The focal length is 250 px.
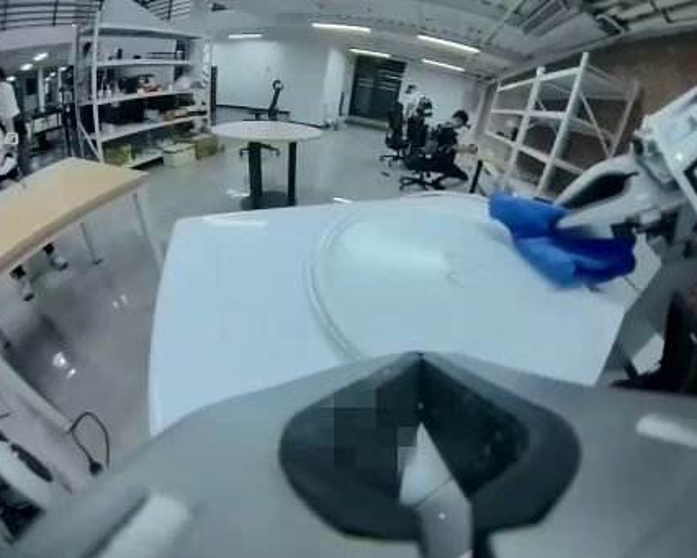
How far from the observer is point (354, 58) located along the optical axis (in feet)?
13.977

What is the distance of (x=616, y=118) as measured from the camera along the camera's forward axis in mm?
1058

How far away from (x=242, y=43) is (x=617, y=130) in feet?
25.294

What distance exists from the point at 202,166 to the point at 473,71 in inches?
221.23

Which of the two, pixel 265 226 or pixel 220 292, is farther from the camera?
pixel 265 226

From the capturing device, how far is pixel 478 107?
414.3cm

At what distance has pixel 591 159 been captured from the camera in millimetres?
1496

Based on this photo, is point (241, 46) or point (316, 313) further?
point (241, 46)

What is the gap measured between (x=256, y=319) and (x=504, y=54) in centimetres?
588.3

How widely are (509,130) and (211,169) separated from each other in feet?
14.817

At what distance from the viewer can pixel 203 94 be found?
3.132 meters

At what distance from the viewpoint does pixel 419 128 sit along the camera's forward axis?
2.544 m

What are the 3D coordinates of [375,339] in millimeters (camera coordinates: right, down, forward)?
(15, 36, 147)

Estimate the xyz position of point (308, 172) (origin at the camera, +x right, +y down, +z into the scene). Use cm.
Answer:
(-58.4, -140.8, 315.7)

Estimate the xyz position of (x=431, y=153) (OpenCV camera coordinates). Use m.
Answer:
(0.985, -1.562, 2.649)

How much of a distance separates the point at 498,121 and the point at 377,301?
4.988 metres

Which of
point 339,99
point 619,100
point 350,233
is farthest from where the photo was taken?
point 339,99

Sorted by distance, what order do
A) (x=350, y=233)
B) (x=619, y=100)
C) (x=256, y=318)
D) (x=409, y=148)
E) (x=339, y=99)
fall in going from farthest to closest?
1. (x=339, y=99)
2. (x=409, y=148)
3. (x=619, y=100)
4. (x=350, y=233)
5. (x=256, y=318)

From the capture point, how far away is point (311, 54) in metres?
4.372

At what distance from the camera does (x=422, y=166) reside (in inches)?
108.04

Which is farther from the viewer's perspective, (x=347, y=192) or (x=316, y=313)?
(x=347, y=192)

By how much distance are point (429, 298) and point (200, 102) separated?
4.755 meters

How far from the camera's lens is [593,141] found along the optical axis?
143.3 cm
